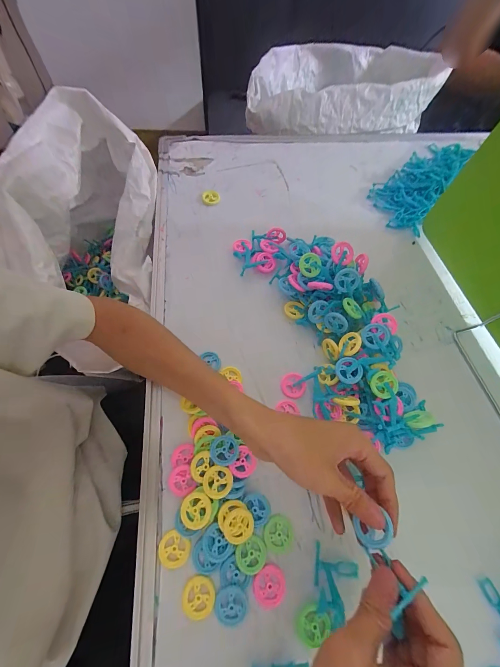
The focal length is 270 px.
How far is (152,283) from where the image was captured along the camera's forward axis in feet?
1.24

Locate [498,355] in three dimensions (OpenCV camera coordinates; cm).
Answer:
(34.7, 3.0, 37.2)

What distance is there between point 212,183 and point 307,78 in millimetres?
460

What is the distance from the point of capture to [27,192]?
0.34 meters

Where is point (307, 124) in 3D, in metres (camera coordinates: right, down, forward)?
(0.120, -0.436, 0.556)

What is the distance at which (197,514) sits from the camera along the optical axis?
252mm

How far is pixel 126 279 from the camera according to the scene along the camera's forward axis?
38.4cm

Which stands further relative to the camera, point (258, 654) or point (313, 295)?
point (313, 295)

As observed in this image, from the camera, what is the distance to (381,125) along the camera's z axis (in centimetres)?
55.4

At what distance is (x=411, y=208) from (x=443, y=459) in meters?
0.40

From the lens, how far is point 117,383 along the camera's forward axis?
0.52m

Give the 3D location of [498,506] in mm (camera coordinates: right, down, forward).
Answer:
(322, 224, 345)

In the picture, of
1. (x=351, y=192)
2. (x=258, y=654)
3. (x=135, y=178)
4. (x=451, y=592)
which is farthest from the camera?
(x=351, y=192)

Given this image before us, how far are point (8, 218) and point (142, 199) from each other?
181mm

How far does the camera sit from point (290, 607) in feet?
0.80

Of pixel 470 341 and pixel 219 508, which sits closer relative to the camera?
pixel 219 508

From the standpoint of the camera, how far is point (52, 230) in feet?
1.27

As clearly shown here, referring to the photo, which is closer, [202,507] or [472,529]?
[202,507]

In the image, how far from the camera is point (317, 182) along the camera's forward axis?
506 mm

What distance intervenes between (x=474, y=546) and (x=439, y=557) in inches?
1.81

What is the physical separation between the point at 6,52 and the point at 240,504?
1.47 m

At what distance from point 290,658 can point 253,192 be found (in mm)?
574

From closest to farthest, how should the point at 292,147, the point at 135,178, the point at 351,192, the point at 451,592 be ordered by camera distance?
the point at 451,592
the point at 135,178
the point at 351,192
the point at 292,147
